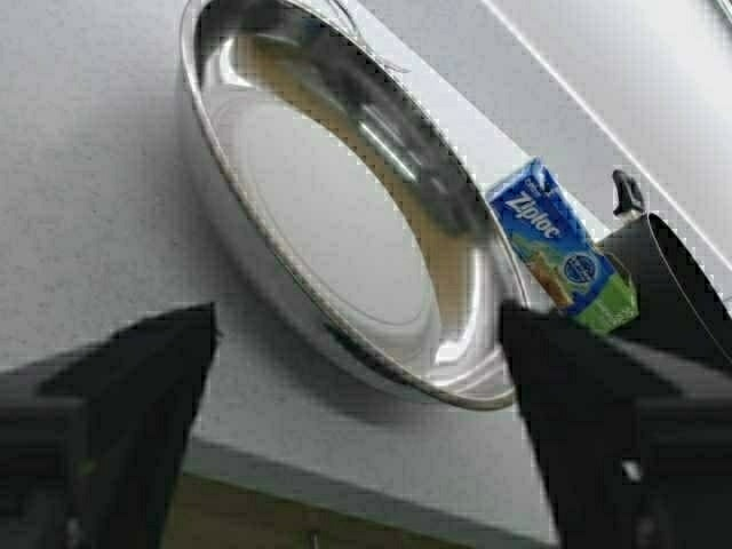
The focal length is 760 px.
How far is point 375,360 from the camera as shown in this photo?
36.2 centimetres

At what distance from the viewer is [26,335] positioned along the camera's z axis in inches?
11.49

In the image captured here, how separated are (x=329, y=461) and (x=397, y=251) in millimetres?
215

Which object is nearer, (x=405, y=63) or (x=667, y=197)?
(x=405, y=63)

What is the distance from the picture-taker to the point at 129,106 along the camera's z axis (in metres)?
0.41

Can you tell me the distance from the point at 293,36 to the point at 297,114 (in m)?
0.05

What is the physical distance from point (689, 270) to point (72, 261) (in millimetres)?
858

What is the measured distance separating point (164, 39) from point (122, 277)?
0.20 meters

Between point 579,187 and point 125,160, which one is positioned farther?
point 579,187

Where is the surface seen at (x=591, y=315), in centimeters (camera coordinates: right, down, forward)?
(22.9, 2.0, 77.5)

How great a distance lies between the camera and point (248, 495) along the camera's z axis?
0.44 m

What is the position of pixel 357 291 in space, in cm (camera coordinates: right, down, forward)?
(-0.6, -0.3, 49.0)

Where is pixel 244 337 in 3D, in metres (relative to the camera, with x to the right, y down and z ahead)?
(-0.061, 0.022, 0.385)

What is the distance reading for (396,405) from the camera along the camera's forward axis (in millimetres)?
457

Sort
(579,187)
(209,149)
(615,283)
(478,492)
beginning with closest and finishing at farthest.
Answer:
1. (209,149)
2. (478,492)
3. (615,283)
4. (579,187)

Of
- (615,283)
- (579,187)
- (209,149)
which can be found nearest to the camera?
(209,149)

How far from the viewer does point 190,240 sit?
393 millimetres

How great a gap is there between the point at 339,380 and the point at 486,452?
0.14m

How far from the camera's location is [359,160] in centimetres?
57.0

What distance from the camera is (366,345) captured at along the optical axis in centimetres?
35.7

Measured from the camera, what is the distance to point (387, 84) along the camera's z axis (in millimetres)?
561

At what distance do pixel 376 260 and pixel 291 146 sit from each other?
97 millimetres
